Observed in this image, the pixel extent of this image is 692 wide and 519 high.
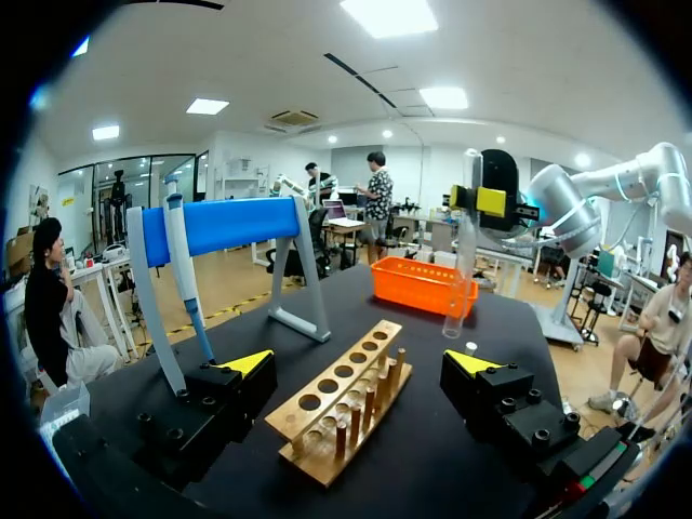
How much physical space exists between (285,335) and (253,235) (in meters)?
0.23

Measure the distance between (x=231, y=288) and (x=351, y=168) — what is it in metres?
4.37

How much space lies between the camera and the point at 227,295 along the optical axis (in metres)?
2.23

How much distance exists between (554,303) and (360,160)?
513.9cm

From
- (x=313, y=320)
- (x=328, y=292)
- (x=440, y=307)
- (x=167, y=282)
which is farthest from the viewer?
(x=167, y=282)

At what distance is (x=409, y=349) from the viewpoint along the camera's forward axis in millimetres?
421

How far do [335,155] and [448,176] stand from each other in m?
2.98

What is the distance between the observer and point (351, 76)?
205.7 cm

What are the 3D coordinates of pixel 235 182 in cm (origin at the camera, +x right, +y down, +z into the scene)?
(-249.2, -180.4, 395.0)

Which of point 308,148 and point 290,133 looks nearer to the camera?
point 290,133

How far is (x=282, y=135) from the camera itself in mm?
4376

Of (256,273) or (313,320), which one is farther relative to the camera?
(256,273)

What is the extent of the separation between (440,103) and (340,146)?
11.144 feet

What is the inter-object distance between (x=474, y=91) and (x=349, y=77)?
5.171ft

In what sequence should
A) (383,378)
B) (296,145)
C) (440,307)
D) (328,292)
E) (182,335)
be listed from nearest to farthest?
(383,378) → (440,307) → (328,292) → (182,335) → (296,145)

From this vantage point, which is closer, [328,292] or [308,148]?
[328,292]

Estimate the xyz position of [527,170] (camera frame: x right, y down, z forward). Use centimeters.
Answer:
(361.8, -214.8, 356.6)

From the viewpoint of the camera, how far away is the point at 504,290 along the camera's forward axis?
2.62 m

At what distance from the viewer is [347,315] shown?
53.9cm

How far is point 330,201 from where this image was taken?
95.09 inches

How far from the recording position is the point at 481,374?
67 mm

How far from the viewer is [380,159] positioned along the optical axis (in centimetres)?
259.8

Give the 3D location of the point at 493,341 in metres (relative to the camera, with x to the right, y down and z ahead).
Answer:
(0.310, 0.161, 0.441)
